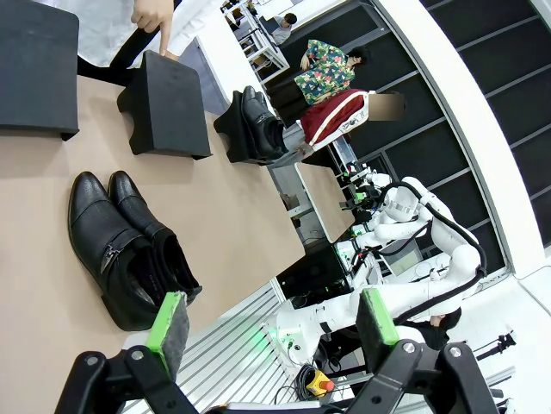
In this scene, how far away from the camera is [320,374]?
1.027 meters

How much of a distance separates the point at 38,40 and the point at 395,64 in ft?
16.078

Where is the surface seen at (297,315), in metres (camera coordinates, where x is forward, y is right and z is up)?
(1.041, 0.077, -0.357)

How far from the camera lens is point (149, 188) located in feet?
2.053

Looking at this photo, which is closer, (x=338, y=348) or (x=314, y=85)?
(x=338, y=348)

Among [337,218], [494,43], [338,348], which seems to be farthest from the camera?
[494,43]

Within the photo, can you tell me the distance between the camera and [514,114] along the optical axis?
358.5cm

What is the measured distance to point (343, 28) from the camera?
4.328 meters

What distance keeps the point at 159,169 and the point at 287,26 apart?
3.864m

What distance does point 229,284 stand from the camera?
72.7 cm

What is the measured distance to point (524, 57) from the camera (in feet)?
10.667

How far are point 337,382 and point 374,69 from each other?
4.548 meters

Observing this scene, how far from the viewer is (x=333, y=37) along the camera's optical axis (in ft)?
14.504

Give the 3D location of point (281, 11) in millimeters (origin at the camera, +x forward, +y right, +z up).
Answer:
(4115, 102, 3063)

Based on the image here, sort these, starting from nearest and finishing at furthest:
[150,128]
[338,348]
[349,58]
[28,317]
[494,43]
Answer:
[28,317]
[150,128]
[338,348]
[349,58]
[494,43]

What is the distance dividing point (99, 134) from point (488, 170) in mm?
4955

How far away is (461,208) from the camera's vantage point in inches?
170.89

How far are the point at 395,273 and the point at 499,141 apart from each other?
2.710 metres

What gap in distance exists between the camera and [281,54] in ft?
13.103

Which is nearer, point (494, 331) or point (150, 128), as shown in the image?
point (150, 128)

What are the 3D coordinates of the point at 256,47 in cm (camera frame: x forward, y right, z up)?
(361.2, -24.5, 210.1)

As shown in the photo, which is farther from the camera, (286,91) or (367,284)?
(286,91)

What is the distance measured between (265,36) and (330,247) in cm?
300.9
